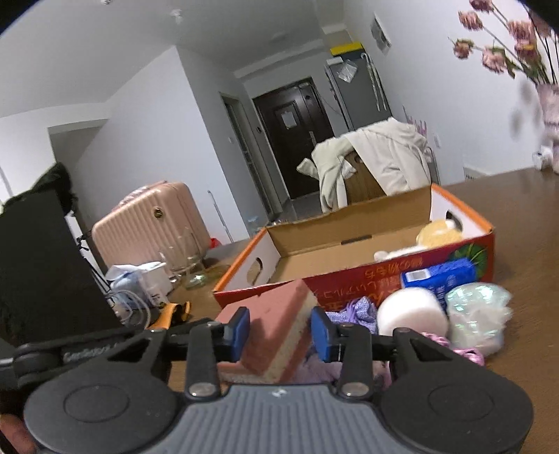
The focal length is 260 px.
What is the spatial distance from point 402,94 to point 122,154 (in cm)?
334.9

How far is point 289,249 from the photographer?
1.666 ft

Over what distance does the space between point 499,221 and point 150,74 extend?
3486 mm

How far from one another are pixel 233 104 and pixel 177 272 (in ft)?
12.80

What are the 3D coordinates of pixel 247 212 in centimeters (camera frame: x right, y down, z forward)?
(-39.6, -48.4, 310.4)

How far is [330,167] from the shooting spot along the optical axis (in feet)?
3.60

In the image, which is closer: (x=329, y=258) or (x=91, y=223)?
(x=329, y=258)

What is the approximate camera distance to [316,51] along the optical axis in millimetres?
3530

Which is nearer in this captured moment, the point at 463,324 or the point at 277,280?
the point at 463,324

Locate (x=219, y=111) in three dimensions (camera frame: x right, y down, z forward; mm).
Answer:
(-794, -1842, 2974)

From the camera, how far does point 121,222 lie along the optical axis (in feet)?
1.92

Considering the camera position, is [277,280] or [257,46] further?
[257,46]

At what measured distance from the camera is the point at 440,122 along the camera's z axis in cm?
131.8

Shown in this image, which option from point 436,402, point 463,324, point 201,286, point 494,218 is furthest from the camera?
point 201,286

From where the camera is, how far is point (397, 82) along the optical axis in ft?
5.91

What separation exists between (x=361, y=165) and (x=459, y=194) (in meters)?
0.65

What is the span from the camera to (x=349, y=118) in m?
2.62

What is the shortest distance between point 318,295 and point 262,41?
161.95 inches

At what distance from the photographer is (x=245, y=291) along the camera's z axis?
29.2cm

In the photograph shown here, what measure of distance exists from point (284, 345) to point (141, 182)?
136.18 inches

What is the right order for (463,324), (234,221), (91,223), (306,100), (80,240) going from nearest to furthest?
(463,324)
(80,240)
(234,221)
(91,223)
(306,100)

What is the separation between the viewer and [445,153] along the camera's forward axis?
1.43 meters

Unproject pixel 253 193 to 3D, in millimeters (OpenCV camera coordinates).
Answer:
(-371, -793, 3427)
